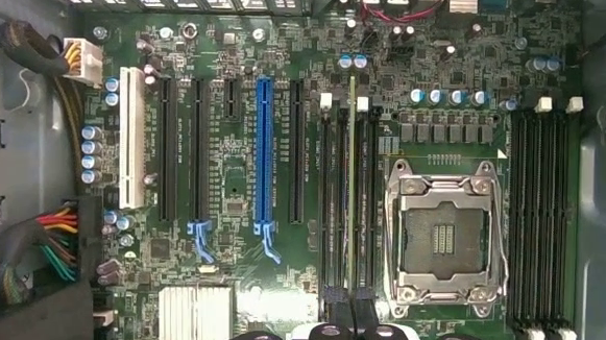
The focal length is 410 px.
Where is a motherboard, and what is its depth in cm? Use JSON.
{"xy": [281, 162], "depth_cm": 26.5}
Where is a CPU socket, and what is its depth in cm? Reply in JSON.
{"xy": [444, 256], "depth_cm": 26.7}
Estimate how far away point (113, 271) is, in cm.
25.9
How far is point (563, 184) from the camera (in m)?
0.267
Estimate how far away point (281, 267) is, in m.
0.266
